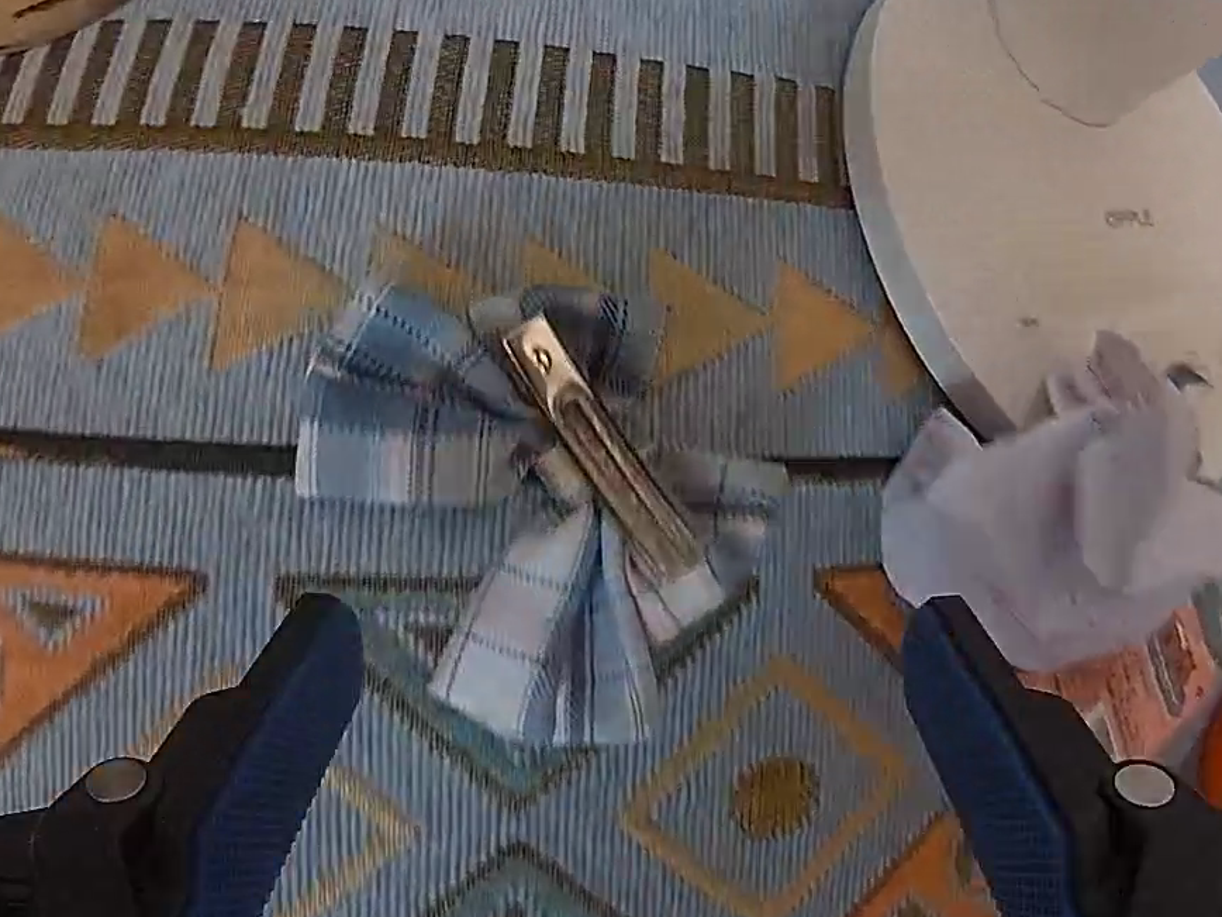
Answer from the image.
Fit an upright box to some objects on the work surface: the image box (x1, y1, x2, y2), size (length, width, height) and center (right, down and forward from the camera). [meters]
- plaid bow hair clip: [296, 285, 787, 747], [0.080, 0.064, 0.017], [-0.013, 0.005, 0.142] m

